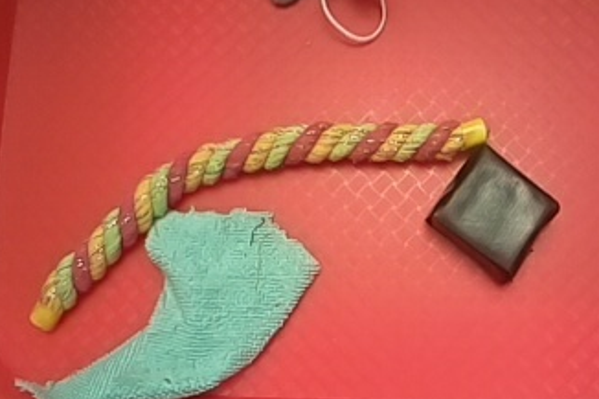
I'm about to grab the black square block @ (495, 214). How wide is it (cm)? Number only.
4.4

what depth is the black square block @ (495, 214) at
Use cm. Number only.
26.5

